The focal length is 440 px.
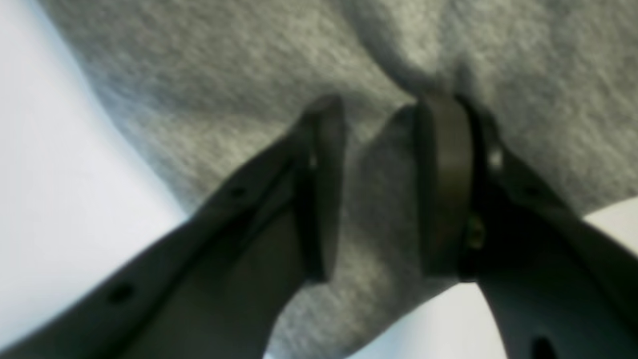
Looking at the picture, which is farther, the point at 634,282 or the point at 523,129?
the point at 523,129

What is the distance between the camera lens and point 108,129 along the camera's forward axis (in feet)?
0.434

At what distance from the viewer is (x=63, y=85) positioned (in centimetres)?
13.0

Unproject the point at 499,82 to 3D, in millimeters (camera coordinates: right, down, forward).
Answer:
(47, -25, 107)

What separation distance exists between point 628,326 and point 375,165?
0.077 meters

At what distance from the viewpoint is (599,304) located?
0.180ft

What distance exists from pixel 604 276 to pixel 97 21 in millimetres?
125

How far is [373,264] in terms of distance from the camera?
123 mm

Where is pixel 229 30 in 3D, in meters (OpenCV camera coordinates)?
(-0.022, -0.038, 0.115)

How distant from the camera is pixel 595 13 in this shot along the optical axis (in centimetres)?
10.0

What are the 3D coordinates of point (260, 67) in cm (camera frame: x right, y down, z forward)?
(-1.5, -2.9, 11.6)

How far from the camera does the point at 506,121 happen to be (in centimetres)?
10.9

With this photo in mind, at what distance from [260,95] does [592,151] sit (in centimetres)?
9.0

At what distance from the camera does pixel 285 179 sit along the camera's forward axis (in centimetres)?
9.0

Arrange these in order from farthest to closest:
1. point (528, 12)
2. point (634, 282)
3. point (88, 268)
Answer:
point (88, 268) → point (528, 12) → point (634, 282)

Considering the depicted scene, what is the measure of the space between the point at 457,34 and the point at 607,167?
2.14 inches

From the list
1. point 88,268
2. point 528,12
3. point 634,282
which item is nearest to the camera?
point 634,282

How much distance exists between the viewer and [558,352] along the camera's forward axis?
2.59 inches

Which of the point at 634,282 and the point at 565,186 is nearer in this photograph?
the point at 634,282

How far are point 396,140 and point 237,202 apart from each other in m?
0.052

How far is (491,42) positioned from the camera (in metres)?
0.106

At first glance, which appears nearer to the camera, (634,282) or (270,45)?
(634,282)

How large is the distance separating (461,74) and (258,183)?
0.060 meters
